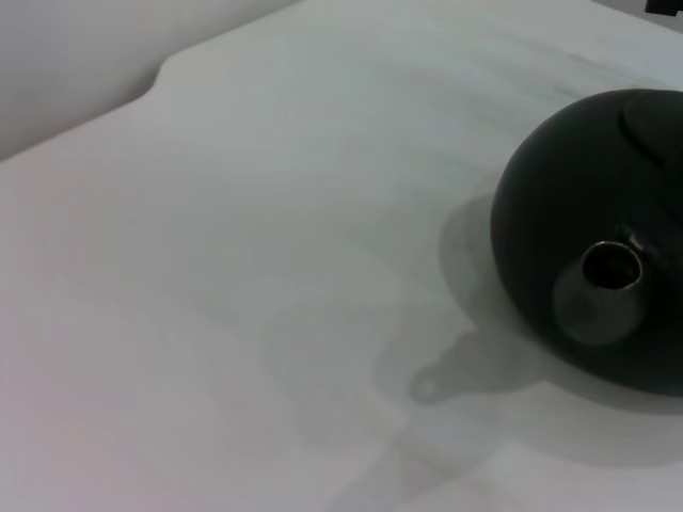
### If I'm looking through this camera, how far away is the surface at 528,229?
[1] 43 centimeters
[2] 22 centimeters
2

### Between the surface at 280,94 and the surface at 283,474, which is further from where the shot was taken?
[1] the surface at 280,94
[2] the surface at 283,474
1

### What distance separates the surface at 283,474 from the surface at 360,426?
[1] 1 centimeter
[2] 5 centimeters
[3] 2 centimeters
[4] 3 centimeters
4

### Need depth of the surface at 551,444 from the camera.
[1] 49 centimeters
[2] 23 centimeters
2

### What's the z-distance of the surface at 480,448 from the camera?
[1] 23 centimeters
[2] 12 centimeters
1

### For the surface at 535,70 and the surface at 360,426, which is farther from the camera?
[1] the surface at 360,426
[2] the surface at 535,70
2

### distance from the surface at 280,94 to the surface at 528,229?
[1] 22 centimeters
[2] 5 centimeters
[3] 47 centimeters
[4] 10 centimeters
1

